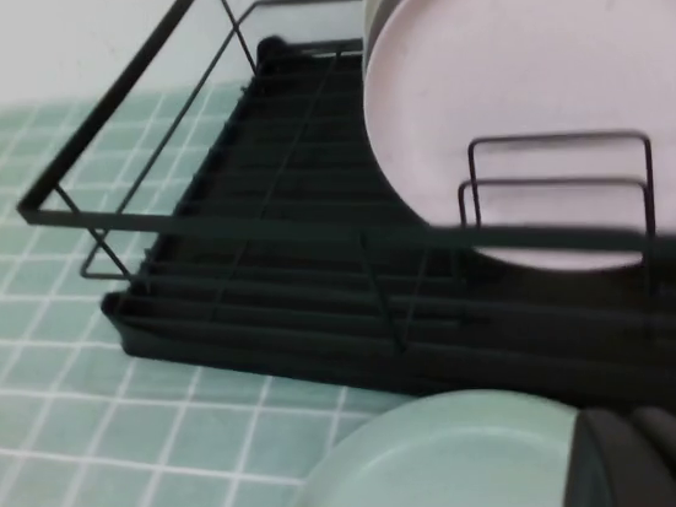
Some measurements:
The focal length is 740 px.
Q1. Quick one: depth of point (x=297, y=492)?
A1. Roughly 15.3 inches

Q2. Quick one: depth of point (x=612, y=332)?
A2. Roughly 15.4 inches

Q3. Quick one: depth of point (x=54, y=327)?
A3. Roughly 20.3 inches

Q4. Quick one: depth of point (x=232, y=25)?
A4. Roughly 24.3 inches

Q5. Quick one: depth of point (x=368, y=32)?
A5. Roughly 15.3 inches

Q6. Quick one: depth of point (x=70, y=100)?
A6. Roughly 29.5 inches

